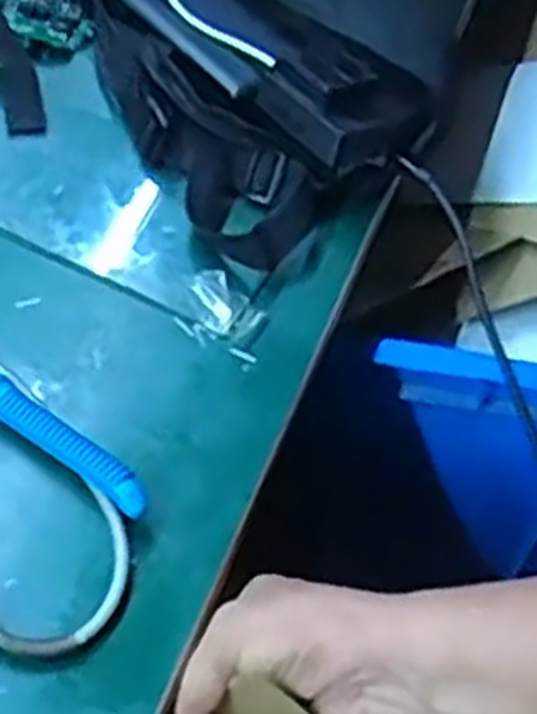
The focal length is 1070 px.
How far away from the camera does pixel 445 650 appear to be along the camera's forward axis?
44.6cm

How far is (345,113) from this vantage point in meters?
0.605

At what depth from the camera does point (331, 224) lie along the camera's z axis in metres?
0.624

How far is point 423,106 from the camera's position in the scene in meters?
0.624

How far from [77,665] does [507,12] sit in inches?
23.39

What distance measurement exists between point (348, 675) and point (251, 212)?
28.4cm

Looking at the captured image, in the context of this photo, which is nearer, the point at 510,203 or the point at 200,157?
the point at 200,157

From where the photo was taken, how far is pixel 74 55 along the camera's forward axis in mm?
700

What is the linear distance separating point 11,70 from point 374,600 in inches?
15.63

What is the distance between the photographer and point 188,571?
1.639ft

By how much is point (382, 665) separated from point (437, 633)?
0.026m

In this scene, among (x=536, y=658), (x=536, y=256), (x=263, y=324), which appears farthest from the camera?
(x=536, y=256)

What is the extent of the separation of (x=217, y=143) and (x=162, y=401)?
164 mm

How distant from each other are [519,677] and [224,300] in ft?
0.816

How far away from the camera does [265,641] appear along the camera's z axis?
1.516 ft

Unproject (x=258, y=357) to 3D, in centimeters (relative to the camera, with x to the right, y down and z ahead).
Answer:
(-0.6, 0.0, 57.5)

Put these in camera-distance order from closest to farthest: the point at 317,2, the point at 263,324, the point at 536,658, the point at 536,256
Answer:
1. the point at 536,658
2. the point at 263,324
3. the point at 317,2
4. the point at 536,256

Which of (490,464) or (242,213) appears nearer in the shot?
(242,213)

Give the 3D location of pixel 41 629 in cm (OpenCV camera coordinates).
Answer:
(-10.1, 12.2, 46.9)

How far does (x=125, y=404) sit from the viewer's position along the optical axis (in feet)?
1.810

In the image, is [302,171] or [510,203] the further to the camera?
[510,203]

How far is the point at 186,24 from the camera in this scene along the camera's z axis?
0.675m

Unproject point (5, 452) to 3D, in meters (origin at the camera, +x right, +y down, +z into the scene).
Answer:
(-0.134, 0.049, 0.538)
